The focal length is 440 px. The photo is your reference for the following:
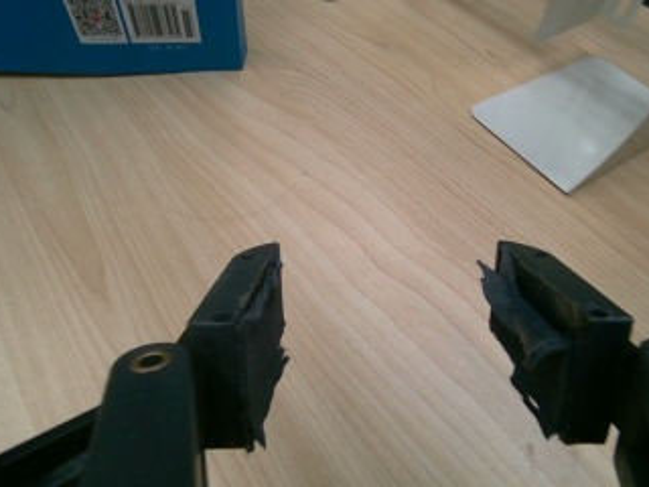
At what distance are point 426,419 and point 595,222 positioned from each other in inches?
5.64

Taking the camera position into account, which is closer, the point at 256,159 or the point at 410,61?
the point at 256,159

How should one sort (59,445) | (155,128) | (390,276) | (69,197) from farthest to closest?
1. (155,128)
2. (69,197)
3. (390,276)
4. (59,445)

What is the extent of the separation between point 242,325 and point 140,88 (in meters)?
0.252

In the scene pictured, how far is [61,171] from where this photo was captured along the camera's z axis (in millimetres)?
235

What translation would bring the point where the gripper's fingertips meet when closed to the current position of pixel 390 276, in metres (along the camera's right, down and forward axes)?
(0.015, 0.009, 0.092)

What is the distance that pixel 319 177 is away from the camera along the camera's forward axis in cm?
23.8

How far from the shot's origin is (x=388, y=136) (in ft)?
0.846

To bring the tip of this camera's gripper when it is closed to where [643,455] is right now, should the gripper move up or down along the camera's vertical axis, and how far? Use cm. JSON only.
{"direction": "down", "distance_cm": 2.5}

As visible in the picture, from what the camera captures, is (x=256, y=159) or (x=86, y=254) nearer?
(x=86, y=254)

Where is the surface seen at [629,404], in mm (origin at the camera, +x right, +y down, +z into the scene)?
(48, 25, 66)

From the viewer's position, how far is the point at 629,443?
0.212ft

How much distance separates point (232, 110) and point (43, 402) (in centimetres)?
17.7

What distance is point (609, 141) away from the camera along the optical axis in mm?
260

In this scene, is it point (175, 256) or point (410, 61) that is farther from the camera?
point (410, 61)

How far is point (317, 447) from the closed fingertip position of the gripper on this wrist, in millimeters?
87

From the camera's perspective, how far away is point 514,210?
0.749ft

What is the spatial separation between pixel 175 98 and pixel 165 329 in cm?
15.2

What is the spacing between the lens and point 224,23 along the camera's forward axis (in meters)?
0.267

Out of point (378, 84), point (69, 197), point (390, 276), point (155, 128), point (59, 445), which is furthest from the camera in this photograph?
point (378, 84)

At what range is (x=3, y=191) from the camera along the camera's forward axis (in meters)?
0.226

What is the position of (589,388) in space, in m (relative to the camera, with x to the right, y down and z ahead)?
(0.044, 0.024, 0.069)

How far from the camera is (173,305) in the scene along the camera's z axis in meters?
0.193

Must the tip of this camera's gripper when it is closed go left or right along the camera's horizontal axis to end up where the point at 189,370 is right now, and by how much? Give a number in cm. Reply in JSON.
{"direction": "left", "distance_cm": 3.6}

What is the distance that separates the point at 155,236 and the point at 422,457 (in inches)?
5.97

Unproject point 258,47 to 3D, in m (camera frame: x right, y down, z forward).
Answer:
(-0.045, -0.135, 0.306)

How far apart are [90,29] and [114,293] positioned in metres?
0.163
